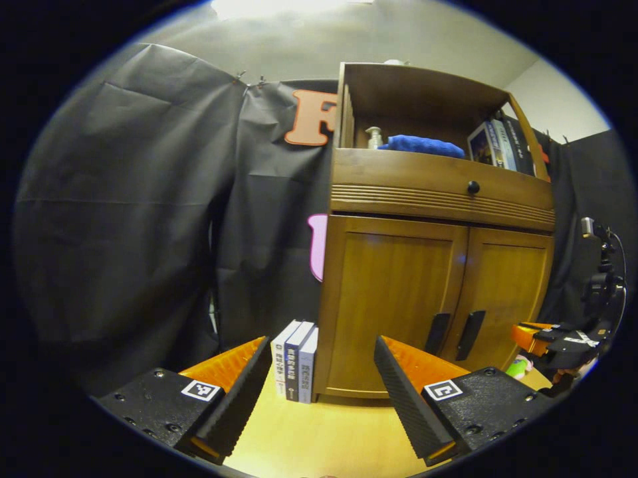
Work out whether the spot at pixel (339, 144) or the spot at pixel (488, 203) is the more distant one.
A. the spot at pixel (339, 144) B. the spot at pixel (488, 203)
A.
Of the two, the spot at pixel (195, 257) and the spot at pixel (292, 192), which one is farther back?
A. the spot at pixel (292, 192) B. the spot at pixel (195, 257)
A.
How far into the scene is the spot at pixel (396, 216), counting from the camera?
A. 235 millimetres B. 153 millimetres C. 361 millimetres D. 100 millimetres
C.
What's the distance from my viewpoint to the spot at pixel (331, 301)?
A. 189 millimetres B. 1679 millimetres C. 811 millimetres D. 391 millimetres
D.
